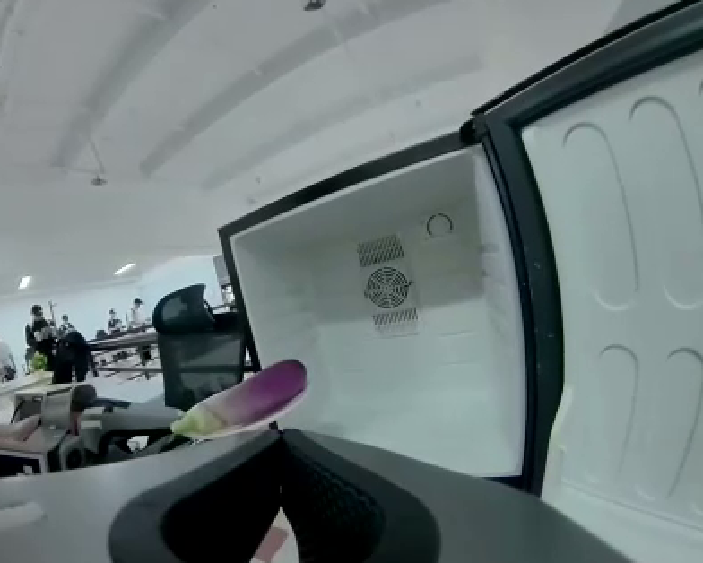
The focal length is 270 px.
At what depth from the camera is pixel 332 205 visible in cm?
38.3

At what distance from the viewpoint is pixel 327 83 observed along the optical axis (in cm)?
329.1

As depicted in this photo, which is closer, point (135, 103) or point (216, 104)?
point (135, 103)

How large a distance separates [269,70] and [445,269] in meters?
3.613

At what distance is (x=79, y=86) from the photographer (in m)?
1.669

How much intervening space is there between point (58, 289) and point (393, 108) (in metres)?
6.159

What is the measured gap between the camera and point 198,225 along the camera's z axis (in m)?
4.629

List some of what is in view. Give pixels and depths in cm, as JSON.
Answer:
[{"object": "fridge", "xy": [382, 318], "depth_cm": 56.6}, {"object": "eggplant", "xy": [244, 395], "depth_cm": 23.4}]

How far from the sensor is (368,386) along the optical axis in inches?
23.12

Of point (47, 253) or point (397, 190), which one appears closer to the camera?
point (397, 190)

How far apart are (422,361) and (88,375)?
279.1 centimetres

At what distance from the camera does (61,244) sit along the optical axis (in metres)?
2.710

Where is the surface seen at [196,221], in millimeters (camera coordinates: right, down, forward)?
(-2908, -1218, 4584)

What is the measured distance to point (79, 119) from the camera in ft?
6.533

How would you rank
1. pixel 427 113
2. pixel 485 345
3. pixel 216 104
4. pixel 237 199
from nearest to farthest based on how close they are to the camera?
pixel 485 345, pixel 216 104, pixel 427 113, pixel 237 199

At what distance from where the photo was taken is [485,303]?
500 mm

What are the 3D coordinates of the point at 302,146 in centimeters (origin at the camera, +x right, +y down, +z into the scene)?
(-78.0, -238.4, 447.6)

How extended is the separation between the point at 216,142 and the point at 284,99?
4.085 ft
